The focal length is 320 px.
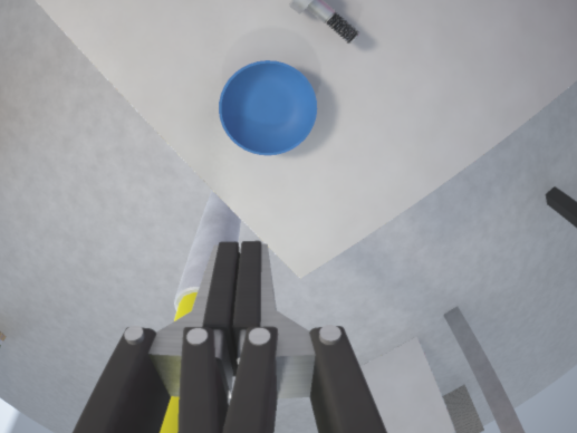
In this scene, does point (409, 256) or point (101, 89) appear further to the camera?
point (409, 256)

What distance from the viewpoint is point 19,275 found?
4.447 ft

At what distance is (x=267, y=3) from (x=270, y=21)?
21mm

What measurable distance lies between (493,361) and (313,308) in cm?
177.6

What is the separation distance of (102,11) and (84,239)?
1.286 metres

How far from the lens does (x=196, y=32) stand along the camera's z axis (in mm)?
305

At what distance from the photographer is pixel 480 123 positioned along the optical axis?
373 millimetres

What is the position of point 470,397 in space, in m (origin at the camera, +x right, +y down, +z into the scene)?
(1.514, 1.471, 2.038)

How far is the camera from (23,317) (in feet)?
4.996

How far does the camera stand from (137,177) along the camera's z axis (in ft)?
3.804

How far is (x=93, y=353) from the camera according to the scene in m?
1.685

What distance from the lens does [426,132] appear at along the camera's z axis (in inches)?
14.89

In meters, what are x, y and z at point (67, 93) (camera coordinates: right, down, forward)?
(-0.843, -0.484, 0.961)

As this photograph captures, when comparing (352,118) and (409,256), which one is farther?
(409,256)

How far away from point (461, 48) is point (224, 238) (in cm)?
49.7

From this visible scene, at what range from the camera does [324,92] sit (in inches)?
13.75

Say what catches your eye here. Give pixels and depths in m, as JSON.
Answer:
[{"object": "bolt", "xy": [323, 11], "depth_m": 0.280}, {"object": "bowl", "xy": [268, 107], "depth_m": 0.351}]
